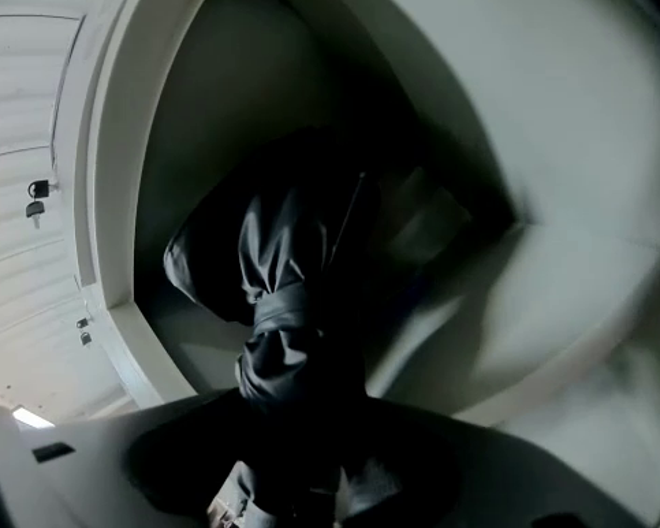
the surface at column 168, row 237 z-depth: 14.2 centimetres
black folded fabric umbrella position in the image: column 279, row 289
the surface at column 230, row 160-the surface at column 268, row 271 closer to camera: the surface at column 268, row 271
